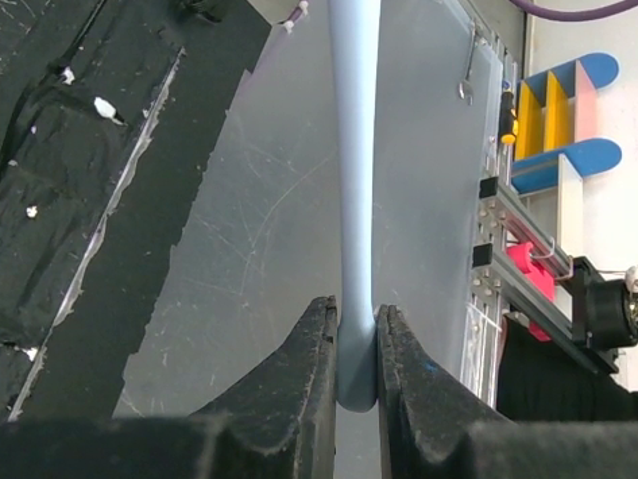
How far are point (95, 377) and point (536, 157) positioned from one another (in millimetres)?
2400

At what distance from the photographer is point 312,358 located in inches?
3.87

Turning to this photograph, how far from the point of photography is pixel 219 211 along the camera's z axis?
46.1cm

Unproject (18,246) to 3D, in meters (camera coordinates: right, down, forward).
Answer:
(-0.174, 0.004, 0.353)

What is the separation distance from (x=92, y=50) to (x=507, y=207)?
1.946ft

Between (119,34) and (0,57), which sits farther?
(119,34)

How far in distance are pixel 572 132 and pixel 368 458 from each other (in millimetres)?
2389

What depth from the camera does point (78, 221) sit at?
381mm

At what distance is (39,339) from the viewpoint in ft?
1.15

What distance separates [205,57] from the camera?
48.2 centimetres

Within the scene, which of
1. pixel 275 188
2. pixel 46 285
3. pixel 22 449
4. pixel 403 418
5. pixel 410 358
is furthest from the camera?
pixel 275 188

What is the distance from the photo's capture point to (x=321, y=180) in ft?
1.83

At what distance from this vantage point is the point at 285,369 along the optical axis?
0.309 ft

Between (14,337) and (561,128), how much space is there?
2.65 m

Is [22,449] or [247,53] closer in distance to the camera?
[22,449]

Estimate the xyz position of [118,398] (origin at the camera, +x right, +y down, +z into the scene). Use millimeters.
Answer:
(-124, 99, 373)

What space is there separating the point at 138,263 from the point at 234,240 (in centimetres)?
8.5

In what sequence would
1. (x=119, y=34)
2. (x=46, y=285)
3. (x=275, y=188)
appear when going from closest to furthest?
(x=46, y=285), (x=119, y=34), (x=275, y=188)

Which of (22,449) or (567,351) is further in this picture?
(567,351)

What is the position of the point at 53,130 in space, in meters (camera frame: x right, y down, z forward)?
(-0.168, -0.069, 0.382)

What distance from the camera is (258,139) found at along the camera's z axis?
50.8cm

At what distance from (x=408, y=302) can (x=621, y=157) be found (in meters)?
2.14

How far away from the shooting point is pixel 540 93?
110.15 inches
